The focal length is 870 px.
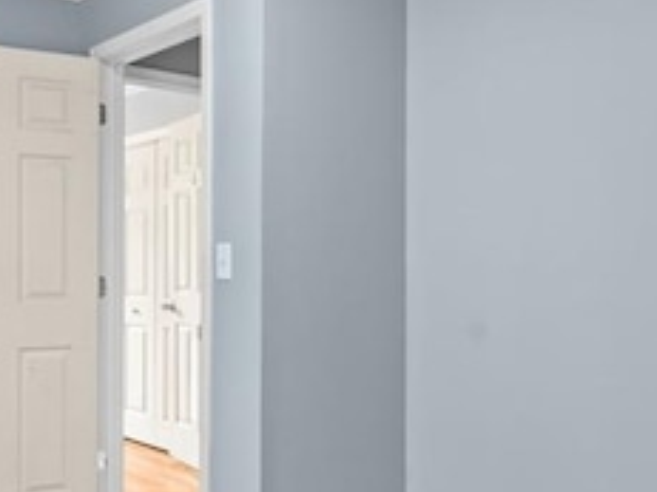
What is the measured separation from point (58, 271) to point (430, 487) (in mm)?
1755

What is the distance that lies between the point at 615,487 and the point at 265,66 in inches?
68.0

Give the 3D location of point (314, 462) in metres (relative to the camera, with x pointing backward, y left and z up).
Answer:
(-3.04, 0.06, -0.76)

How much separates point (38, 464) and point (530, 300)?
208 cm

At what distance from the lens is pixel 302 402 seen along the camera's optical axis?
301 cm

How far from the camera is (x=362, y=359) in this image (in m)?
3.22

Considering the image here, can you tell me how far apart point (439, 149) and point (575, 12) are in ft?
2.15

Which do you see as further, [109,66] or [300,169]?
[109,66]

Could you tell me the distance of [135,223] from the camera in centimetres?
586

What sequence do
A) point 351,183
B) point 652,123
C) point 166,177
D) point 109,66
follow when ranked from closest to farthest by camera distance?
point 652,123
point 351,183
point 109,66
point 166,177

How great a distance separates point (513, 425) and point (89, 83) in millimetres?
2215

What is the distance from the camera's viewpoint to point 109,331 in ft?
12.4

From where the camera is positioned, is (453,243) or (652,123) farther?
(453,243)

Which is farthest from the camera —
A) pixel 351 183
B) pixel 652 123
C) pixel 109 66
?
pixel 109 66

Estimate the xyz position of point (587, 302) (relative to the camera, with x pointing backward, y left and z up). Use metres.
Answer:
(-2.85, -0.80, -0.18)

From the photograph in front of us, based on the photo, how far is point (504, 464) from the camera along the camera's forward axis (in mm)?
3042

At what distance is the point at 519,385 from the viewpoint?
119 inches

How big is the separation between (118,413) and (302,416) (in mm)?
1162

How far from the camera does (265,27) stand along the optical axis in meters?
2.95

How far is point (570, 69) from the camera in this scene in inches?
115

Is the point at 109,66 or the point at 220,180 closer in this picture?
the point at 220,180

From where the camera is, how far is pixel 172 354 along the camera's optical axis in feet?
18.1

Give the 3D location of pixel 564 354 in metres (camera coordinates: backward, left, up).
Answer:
(-2.89, -0.74, -0.35)
